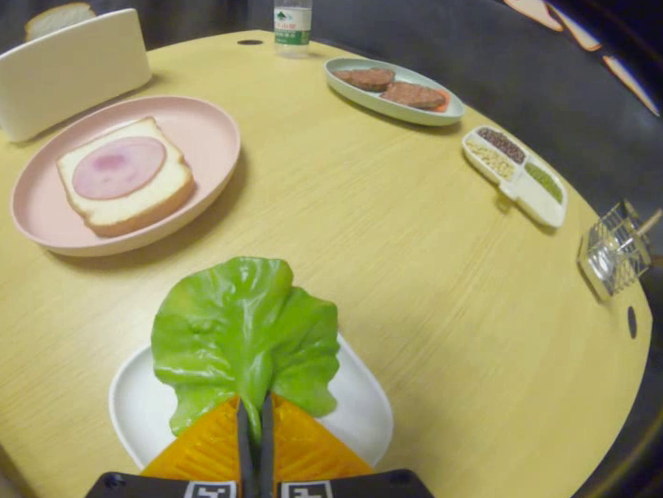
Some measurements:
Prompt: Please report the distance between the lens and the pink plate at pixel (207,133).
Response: 252 mm.

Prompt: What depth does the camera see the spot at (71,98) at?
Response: 235 mm.

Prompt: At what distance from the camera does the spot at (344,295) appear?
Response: 209 mm.

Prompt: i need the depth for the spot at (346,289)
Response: 212 mm.

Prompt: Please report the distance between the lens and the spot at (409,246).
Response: 247 mm.

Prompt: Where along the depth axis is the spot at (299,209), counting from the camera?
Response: 244 mm.

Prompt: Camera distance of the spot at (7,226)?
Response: 166 mm.

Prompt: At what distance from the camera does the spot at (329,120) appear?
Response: 335 mm.

